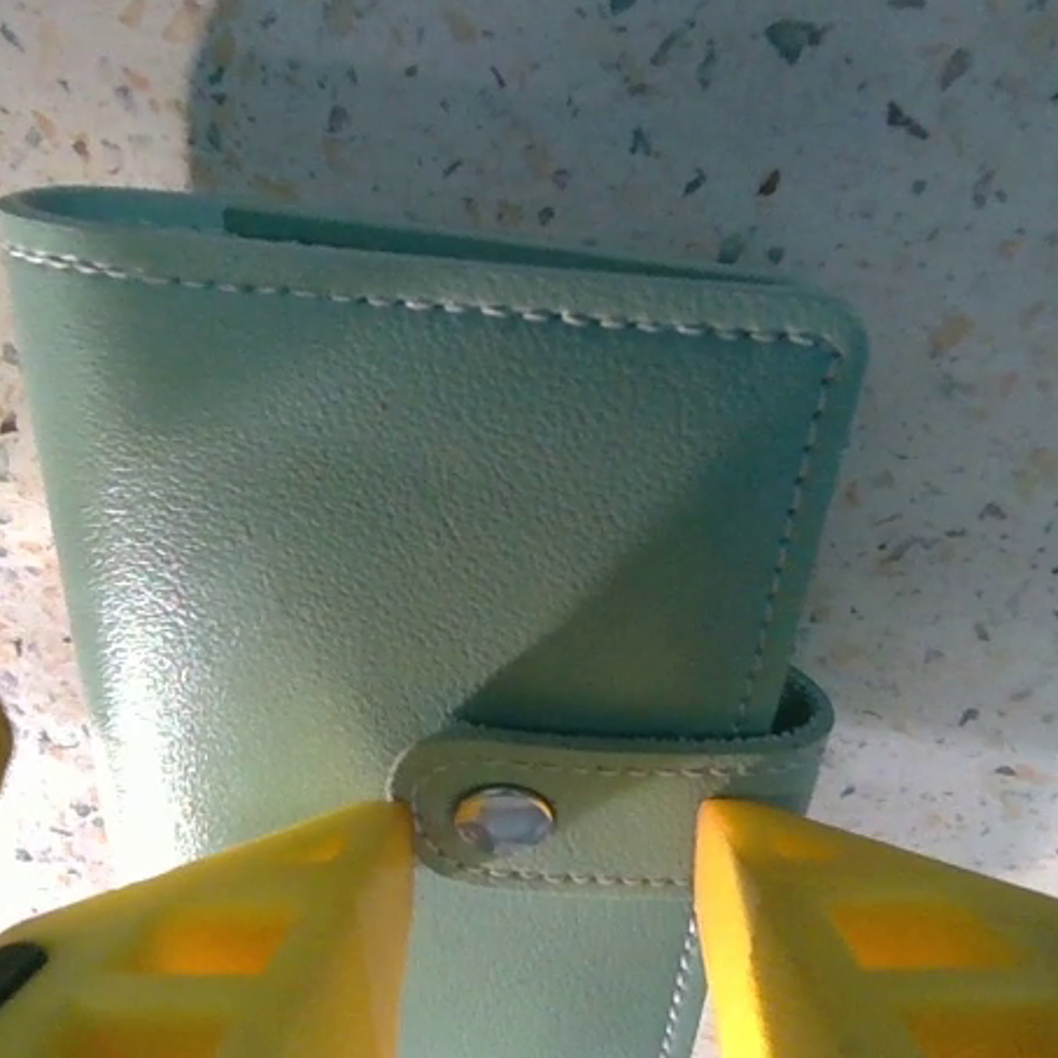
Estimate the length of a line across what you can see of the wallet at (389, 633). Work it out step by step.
Real span ≈ 7.7 cm
Edges: (68, 603), (805, 674)
Apparent span = √((805 - 68)² + (674 - 603)²) = 740 px
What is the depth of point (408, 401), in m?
0.074
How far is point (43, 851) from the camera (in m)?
0.140
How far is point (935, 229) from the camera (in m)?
0.081
